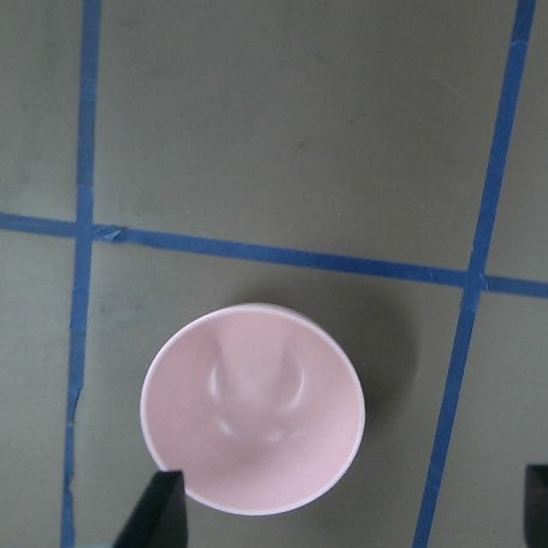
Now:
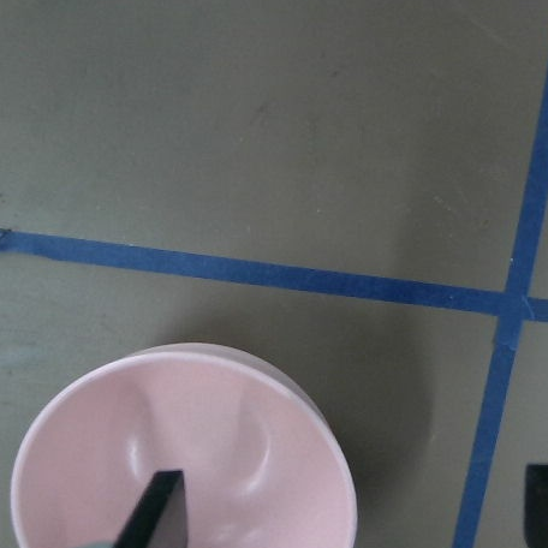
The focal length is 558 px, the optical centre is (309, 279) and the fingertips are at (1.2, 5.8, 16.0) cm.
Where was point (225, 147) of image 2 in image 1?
[276, 171]
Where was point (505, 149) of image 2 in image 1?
[468, 172]
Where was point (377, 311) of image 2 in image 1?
[379, 285]
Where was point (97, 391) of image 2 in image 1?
[193, 337]
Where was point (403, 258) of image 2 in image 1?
[397, 247]
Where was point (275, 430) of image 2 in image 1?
[308, 366]
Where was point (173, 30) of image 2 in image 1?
[242, 92]
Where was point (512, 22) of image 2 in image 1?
[472, 86]
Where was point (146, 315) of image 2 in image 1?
[218, 287]
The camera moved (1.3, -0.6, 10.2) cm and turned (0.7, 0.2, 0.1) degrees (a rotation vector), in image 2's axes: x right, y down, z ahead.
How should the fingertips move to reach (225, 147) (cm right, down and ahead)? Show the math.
Same point in image 1: (276, 171)
Lens distortion: small
Corrected for the turn = (276, 171) rotated by (-0.7, -0.2, -0.1) degrees = (274, 178)
Shift in x = 274 - 225 = 49 px
Pixels from centre = 274 - 309 = -35 px
Depth = (focal length × move right - pixels from centre × move ahead) / shift = (558 × 1.3 - (-35) × 10.2) / 49 = (725.4 - (-357)) / 49 = 1082.4 / 49 = 22.1 cm
Right of the camera = (x - centre x) × depth / focal length = (225 - 309) × 22.1 / 558 = -3.3 cm
Down from the camera = (y - centre y) × depth / focal length = (147 - 279) × 22.1 / 558 = -5.2 cm
Offset = (right, down, depth) - fingertips = (-3.3, -5.2, 22.1) - (1.2, 5.8, 16.0) = (-4.5, -11.0, 6.1) cm
If I closed now, would that point be between the fingertips? no
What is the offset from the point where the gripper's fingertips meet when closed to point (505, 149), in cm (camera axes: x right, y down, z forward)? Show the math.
Same point in image 1: (468, 172)
Lens distortion: small
Corrected for the turn = (468, 172) rotated by (-0.7, -0.2, -0.1) degrees = (465, 179)
Shift in x = 465 - 505 = -40 px
Pixels from centre = 465 - 309 = 156 px
Depth = (focal length × move right - pixels from centre × move ahead) / shift = (558 × 1.3 - 156 × 10.2) / (-40) = (725.4 - 1591.2) / (-40) = -865.8 / (-40) = 21.6 cm
Right of the camera = (x - centre x) × depth / focal length = (505 - 309) × 21.6 / 558 = 7.6 cm
Down from the camera = (y - centre y) × depth / focal length = (149 - 279) × 21.6 / 558 = -5.0 cm
Offset = (right, down, depth) - fingertips = (7.6, -5.0, 21.6) - (1.2, 5.8, 16.0) = (6.4, -10.8, 5.6) cm
If I closed now, would that point be between the fingertips? no
